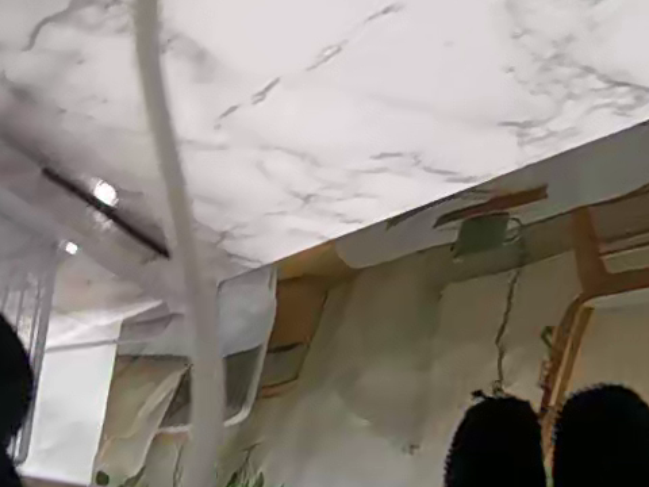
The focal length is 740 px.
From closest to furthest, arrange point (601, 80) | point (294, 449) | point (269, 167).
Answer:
point (601, 80) → point (269, 167) → point (294, 449)

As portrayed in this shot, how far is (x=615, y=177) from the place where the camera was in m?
0.736

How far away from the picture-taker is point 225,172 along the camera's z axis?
429 millimetres

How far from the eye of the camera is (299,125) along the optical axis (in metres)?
0.387

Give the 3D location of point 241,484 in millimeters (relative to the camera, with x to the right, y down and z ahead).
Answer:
(-97, 280, 827)

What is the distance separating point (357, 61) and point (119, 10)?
0.341 feet

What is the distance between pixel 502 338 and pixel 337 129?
1.194 feet

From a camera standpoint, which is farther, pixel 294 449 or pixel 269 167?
pixel 294 449

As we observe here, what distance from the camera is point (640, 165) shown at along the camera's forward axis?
72.9 centimetres

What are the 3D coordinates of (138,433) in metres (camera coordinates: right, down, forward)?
(-0.267, 0.273, 1.022)

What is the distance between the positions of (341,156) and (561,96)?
115 mm

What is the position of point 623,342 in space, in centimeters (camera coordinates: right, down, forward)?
(23.9, 8.1, 59.8)

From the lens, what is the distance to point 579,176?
767 mm

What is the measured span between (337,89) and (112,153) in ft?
0.443

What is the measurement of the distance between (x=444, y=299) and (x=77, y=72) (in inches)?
19.87

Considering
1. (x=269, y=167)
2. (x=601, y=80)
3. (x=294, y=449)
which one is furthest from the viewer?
(x=294, y=449)

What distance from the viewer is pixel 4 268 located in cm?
46.5

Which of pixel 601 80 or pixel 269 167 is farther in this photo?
pixel 269 167

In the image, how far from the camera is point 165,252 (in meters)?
0.530

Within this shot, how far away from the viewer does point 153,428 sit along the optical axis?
1.009 metres

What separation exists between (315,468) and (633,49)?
0.543 m

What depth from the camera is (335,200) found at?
0.458 m
